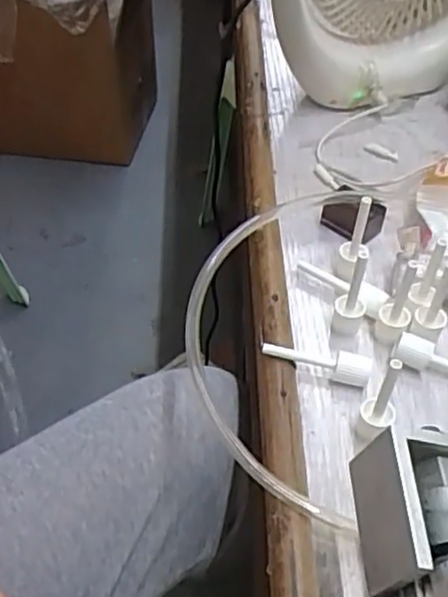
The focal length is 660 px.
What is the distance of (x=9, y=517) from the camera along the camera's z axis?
0.403 meters

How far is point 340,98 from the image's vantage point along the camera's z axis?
58.6 cm

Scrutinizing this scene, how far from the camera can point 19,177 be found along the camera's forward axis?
166.8cm

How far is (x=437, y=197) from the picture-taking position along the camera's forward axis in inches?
18.98

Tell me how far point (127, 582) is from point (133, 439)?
9.4 cm

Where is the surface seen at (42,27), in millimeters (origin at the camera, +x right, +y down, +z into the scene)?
(-365, -541, 1342)

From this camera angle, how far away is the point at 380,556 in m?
0.257

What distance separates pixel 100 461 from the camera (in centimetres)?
42.0

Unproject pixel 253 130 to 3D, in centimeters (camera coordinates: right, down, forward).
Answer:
(2.4, -14.0, 56.9)

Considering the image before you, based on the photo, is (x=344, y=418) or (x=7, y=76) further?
(x=7, y=76)

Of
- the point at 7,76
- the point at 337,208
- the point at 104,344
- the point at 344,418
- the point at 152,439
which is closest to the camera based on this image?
the point at 344,418

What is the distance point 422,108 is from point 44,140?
4.021ft

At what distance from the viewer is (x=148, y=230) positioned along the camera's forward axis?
152.8 cm

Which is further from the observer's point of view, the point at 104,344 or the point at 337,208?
the point at 104,344

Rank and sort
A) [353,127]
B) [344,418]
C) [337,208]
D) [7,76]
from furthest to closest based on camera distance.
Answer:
1. [7,76]
2. [353,127]
3. [337,208]
4. [344,418]

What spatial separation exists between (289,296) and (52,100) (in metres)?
1.203

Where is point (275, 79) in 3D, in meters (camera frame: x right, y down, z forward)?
(0.047, -0.205, 0.642)

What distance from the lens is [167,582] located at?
0.447 meters

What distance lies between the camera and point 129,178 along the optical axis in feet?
5.392

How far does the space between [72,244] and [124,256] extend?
0.141 meters

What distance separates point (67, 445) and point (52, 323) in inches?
37.54

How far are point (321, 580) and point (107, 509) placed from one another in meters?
0.148

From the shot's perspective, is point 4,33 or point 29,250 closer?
point 4,33
